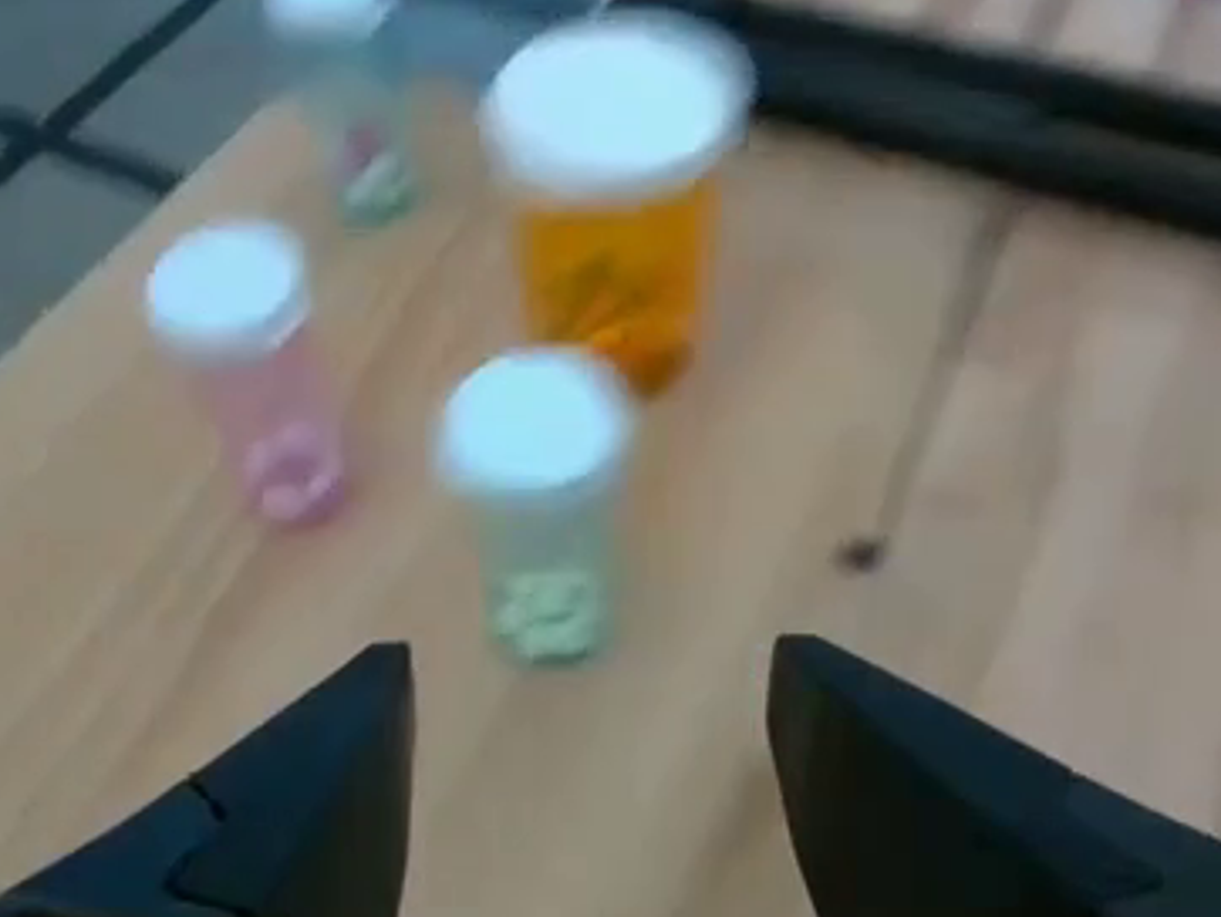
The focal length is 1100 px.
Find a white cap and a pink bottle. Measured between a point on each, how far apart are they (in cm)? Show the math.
White cap: pixel (618, 99), depth ≈ 19.7 cm
Pink bottle: pixel (227, 281), depth ≈ 18.4 cm
Gap across the image ≈ 7.6 cm
Depth gap = 19.7 - 18.4 = 1.3 cm
Distance = √(gap across the image² + depth gap²) = √(7.6² + 1.3²) = 7.7 cm
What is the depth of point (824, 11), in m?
0.529
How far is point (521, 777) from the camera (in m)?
0.194
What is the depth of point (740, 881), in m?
0.181
